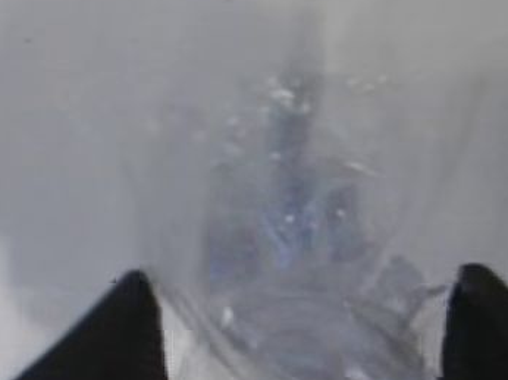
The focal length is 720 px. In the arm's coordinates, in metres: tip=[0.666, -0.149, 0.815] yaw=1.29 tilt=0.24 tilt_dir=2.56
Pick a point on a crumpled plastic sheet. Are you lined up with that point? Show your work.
Crumpled plastic sheet: at (304, 357)
Spot straight below the gripper: (293, 259)
Error right in the picture: about 0.001 m
Error up in the picture: about -0.015 m
Picture right, in the arm's axes = (cos(yaw), sin(yaw)) = (cos(1.29), sin(1.29)) = (0.277, 0.961)
Picture up, in the arm's axes = (-sin(yaw), cos(yaw)) = (-0.961, 0.277)
Move = error right * picture right + error up * picture up = 0.001 * (0.277, 0.961) + (-0.015) * (-0.961, 0.277) = (0.015, -0.003) m
Target = tip + move = (0.666, -0.149) + (0.015, -0.003) = (0.681, -0.152) m
Distance to move = sqrt(0.015^2 + (-0.003)^2) = 0.015 m
Lined up (within 0.02 m)? 0.015 < 0.02, so yes
